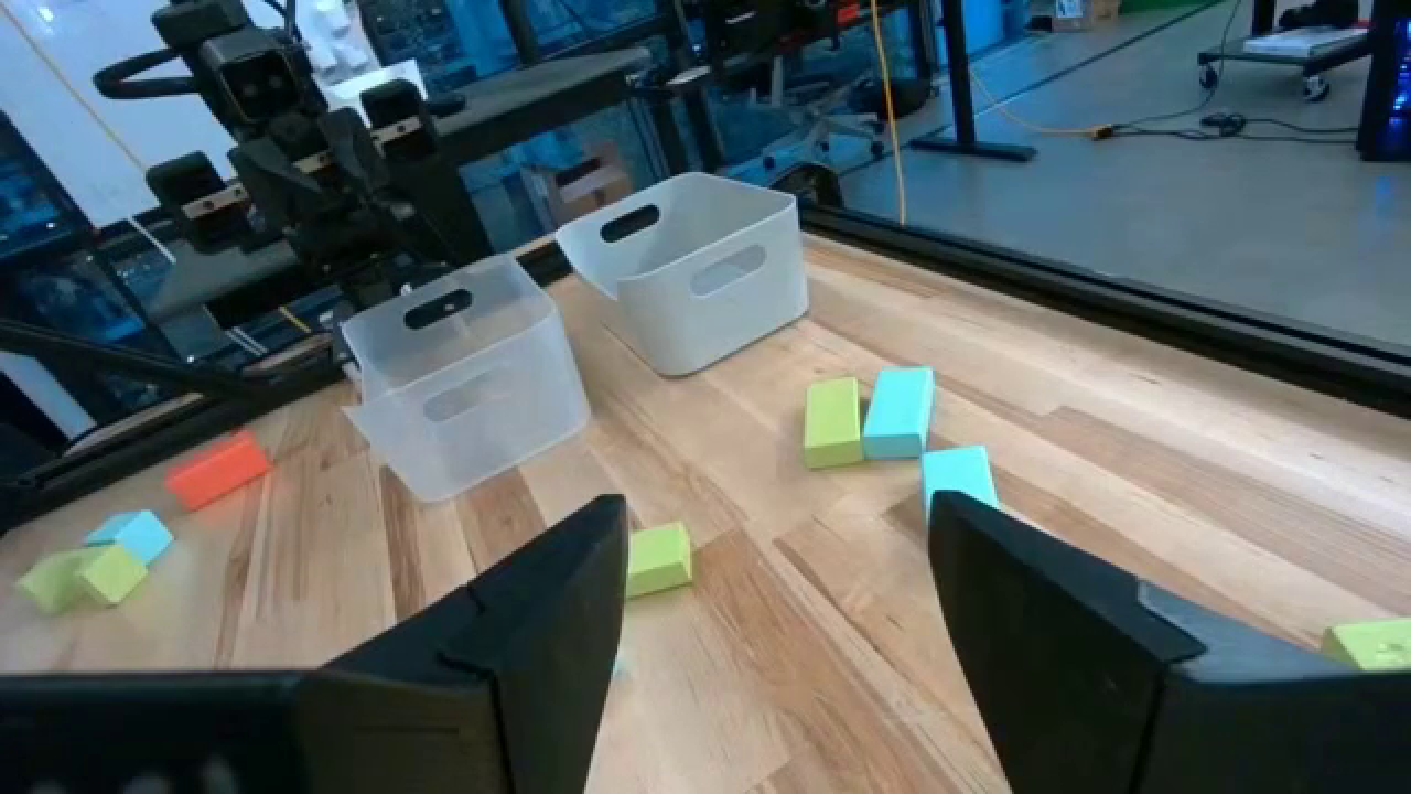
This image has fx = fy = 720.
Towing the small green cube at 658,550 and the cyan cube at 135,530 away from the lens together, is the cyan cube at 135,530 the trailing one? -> no
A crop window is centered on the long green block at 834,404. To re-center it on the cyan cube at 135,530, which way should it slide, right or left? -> left
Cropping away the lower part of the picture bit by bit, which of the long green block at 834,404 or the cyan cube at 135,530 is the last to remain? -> the long green block
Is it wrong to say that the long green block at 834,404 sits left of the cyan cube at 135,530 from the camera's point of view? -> yes
